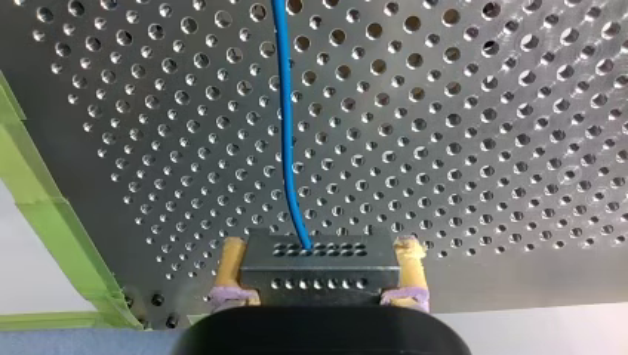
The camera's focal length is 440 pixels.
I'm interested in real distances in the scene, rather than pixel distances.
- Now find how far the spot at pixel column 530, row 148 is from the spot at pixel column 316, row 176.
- 13.6 cm
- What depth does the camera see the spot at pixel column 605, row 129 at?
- 26.4 cm
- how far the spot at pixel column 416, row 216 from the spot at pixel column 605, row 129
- 12.4 cm
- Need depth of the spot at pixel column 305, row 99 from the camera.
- 26.8 cm
